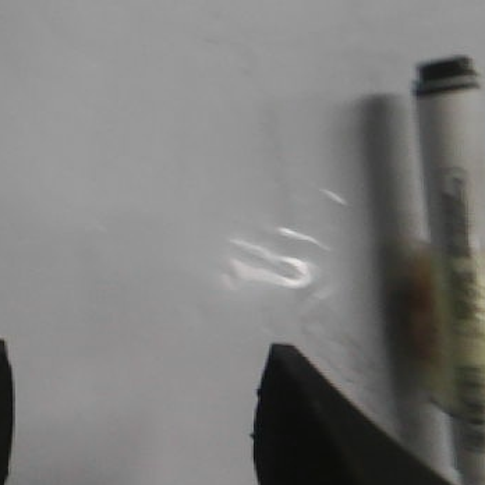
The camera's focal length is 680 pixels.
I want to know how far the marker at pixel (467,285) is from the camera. Approx. 17.8 cm.
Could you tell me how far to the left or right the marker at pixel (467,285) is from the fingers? Right by 8.5 cm.
